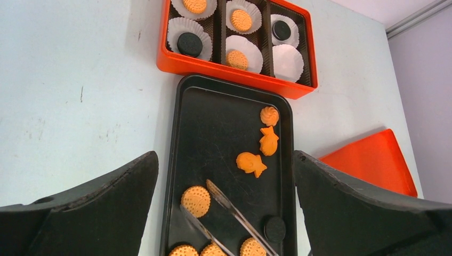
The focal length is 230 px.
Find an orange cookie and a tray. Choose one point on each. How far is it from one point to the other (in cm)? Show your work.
Orange cookie: at (195, 202), depth: about 36.0 cm
Tray: at (217, 125), depth: about 41.6 cm
Gap in the image plane: about 12.7 cm
Depth gap = 41.6 - 36.0 = 5.6 cm
Total distance = sqrt(gap in the image plane^2 + depth gap^2) = sqrt(12.7^2 + 5.6^2) = 13.9 cm
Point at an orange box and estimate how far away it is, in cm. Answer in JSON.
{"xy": [176, 63], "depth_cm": 36.8}
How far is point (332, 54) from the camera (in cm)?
61.6
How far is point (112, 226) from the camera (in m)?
0.09
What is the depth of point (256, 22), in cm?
49.0
